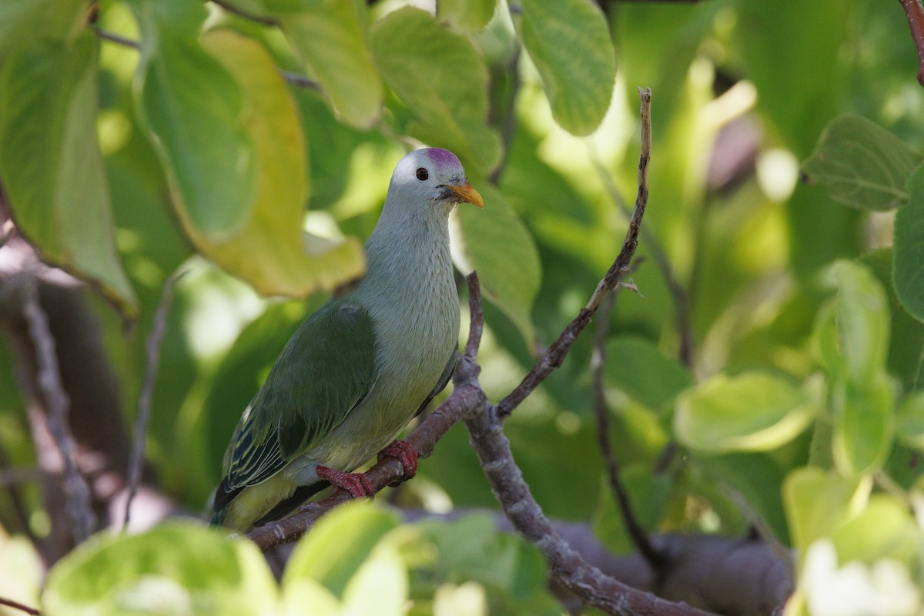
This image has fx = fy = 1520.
Q: the thin twig at (608, 279) or the green bird at (356, 358) nearer to camera
A: the thin twig
Q: How far is point (596, 239) from the green bird at (356, 358)?
A: approx. 288 millimeters
Q: Is point (748, 414) set back farther from the camera than point (2, 314)?
A: no
Q: Of point (596, 239) and point (69, 12), which sits deeper in the scene?
A: point (596, 239)
